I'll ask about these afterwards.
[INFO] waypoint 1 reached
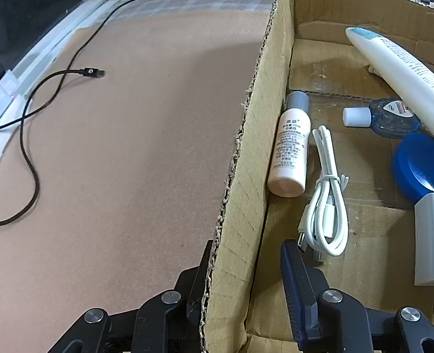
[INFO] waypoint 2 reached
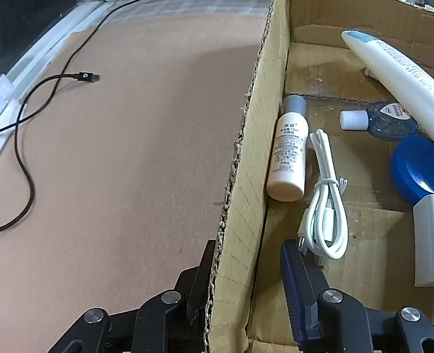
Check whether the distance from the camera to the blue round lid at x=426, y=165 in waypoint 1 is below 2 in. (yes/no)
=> No.
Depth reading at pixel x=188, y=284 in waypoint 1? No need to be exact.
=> 3 in.
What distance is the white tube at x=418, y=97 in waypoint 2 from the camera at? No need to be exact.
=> Depth: 5 in.
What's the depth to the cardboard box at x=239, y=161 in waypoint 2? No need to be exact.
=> Maybe 4 in.
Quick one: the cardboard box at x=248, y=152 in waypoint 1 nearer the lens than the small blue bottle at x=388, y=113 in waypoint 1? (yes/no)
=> Yes.
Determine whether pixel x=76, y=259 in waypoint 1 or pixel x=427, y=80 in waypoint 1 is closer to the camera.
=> Pixel x=427, y=80 in waypoint 1 is nearer the lens.
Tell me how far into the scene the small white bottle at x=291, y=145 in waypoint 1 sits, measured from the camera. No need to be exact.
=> That's 5 in.
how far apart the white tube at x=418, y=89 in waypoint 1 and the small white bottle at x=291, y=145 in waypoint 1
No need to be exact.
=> ~3 in
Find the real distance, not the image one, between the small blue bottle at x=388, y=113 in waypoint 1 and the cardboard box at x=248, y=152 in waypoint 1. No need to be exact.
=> That's roughly 4 in.
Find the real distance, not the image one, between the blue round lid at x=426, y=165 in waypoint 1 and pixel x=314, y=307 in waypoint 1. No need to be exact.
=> 4 in or so.
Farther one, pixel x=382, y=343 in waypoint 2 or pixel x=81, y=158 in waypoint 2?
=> Pixel x=81, y=158 in waypoint 2 is the more distant one.
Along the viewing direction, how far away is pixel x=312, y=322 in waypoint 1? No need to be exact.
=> Estimated at 3 in.
